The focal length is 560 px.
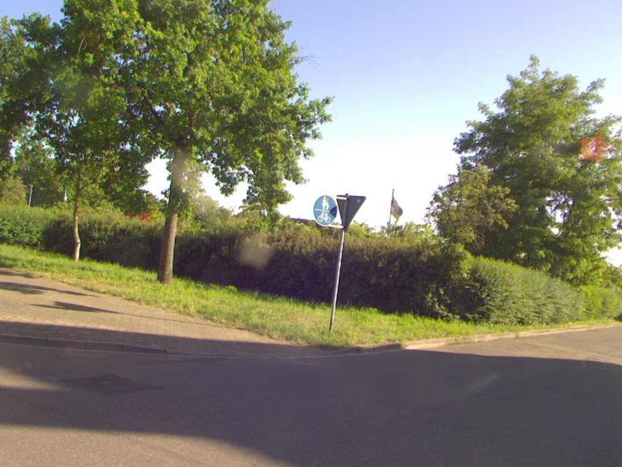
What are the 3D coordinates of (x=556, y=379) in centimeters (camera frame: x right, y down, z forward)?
(445, 253, 996)

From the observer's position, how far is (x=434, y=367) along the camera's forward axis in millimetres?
9970

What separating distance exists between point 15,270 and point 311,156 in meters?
8.71

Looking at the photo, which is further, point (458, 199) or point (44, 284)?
point (458, 199)

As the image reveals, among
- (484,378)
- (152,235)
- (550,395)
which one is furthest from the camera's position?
(152,235)

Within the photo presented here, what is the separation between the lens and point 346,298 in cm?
1900

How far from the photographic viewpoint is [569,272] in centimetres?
2481

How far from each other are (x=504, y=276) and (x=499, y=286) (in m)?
0.63

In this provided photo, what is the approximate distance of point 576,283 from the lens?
91.3 feet

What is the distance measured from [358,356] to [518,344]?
7.08 metres

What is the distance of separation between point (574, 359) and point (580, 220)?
57.7 feet

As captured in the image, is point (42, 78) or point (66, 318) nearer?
point (66, 318)

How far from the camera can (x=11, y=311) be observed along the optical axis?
9461 mm

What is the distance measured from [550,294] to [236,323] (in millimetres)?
15456

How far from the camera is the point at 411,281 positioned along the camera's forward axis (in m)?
18.0

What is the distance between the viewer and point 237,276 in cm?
2185

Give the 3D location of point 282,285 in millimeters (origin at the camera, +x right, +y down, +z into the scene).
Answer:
(-1052, 1848, 20704)

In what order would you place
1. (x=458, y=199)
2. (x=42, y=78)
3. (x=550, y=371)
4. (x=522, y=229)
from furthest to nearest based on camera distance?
(x=522, y=229) > (x=458, y=199) > (x=42, y=78) > (x=550, y=371)

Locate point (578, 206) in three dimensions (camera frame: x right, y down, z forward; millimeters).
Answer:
(12079, -1164, 25144)

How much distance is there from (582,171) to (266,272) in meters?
15.2

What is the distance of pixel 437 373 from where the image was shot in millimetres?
9161

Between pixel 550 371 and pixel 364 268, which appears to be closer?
pixel 550 371

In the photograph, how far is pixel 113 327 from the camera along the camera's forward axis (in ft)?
30.8
